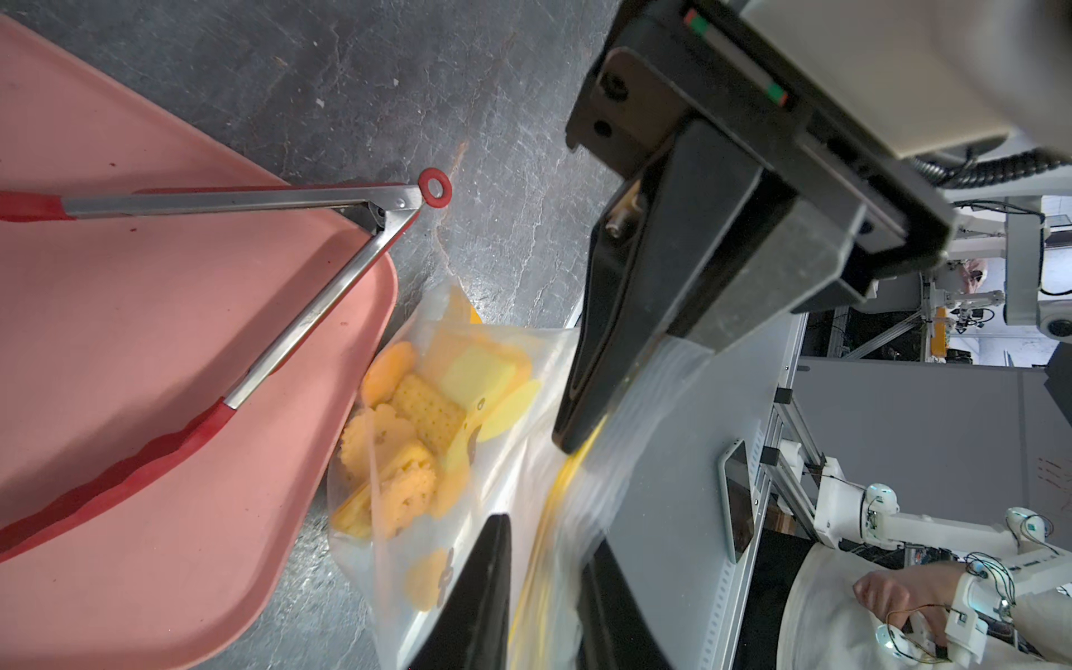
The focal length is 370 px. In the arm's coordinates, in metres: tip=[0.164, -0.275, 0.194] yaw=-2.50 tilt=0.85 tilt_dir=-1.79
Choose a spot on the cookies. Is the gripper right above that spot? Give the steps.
Cookies: at (395, 442)
Spot straight below the gripper: (540, 536)
Error right in the image ≈ 0.010 m, after correcting for the viewing angle (in raw pixels, the point is left of the landing spot)
Error up in the image ≈ -0.004 m
Image right, in the arm's axes = (cos(yaw), sin(yaw)) = (cos(-2.50), sin(-2.50)) = (-0.801, -0.598)
Image up, in the arm's axes = (-sin(yaw), cos(yaw)) = (0.598, -0.801)
Move = error right * image right + error up * image up = 0.010 * (-0.801, -0.598) + (-0.004) * (0.598, -0.801) = (-0.010, -0.003) m
New position = tip + move = (0.164, -0.275) + (-0.010, -0.003) = (0.154, -0.278) m
Length of the move = sqrt((-0.010)^2 + (-0.003)^2) = 0.010 m
Lined up (within 0.02 m)? 0.010 < 0.02, so yes
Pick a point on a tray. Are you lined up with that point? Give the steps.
Tray: at (144, 348)
Spot straight below the gripper: (540, 536)
Error right in the image ≈ -0.089 m
Error up in the image ≈ 0.045 m
Image right, in the arm's axes = (cos(yaw), sin(yaw)) = (cos(-2.50), sin(-2.50)) = (-0.801, -0.598)
Image up, in the arm's axes = (-sin(yaw), cos(yaw)) = (0.598, -0.801)
Move = error right * image right + error up * image up = -0.089 * (-0.801, -0.598) + 0.045 * (0.598, -0.801) = (0.098, 0.017) m
New position = tip + move = (0.164, -0.275) + (0.098, 0.017) = (0.262, -0.258) m
Length of the move = sqrt(0.098^2 + 0.017^2) = 0.099 m
Lined up (within 0.02 m)? 0.099 >= 0.02, so no
